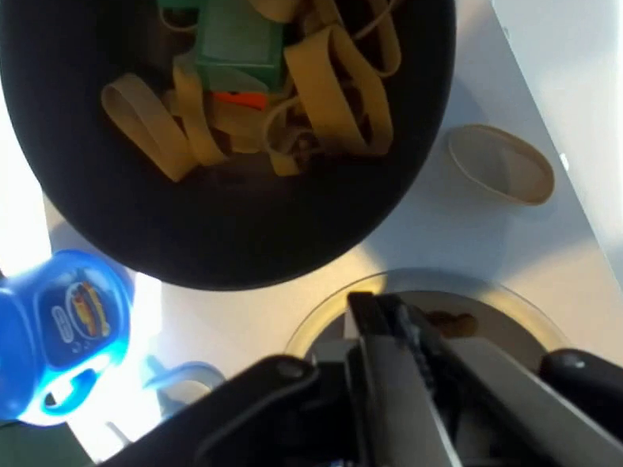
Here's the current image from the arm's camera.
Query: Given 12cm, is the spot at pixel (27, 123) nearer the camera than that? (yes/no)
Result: no
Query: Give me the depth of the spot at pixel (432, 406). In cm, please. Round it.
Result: about 10cm
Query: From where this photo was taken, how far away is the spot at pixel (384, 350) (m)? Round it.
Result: about 0.13m
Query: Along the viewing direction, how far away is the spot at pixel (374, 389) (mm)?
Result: about 103mm
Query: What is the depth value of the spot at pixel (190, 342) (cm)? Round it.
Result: about 32cm
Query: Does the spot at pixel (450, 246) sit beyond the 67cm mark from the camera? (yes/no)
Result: no
